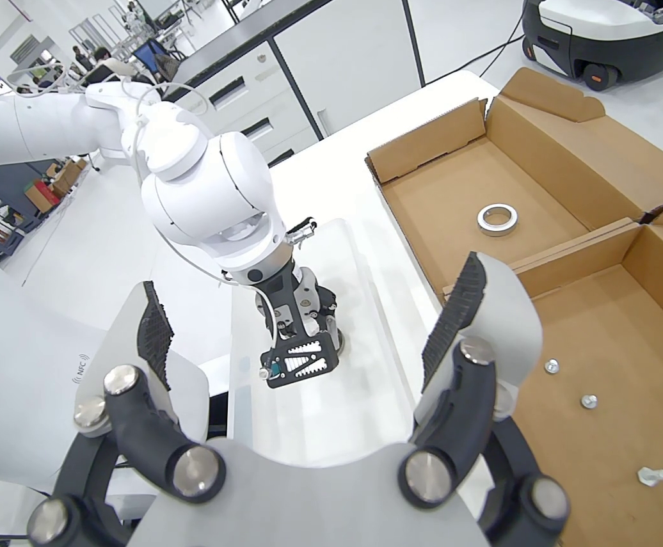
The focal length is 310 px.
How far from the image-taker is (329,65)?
2.897 feet

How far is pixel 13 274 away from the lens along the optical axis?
3239 mm

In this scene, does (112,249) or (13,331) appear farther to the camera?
(112,249)

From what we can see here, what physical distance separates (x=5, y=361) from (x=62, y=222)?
438.0 centimetres

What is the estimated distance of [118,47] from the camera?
154.73 inches

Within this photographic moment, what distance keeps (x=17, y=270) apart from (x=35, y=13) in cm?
420.7

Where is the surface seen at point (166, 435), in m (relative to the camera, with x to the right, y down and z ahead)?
(-0.036, 0.035, 0.064)

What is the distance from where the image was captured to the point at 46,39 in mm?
4185

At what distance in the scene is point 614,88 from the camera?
1.33 meters

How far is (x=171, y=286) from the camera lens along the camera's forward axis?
1895 millimetres

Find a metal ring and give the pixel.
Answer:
(498,220)

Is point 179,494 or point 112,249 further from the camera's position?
point 112,249

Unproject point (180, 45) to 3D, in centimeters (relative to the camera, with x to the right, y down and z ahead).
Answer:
(-211.4, -316.9, 394.5)

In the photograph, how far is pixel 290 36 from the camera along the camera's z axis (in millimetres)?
798

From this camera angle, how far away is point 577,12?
1.23m

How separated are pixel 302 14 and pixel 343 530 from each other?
1020 mm

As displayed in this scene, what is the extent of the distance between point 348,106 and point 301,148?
0.22m

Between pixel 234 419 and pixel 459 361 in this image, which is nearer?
pixel 459 361
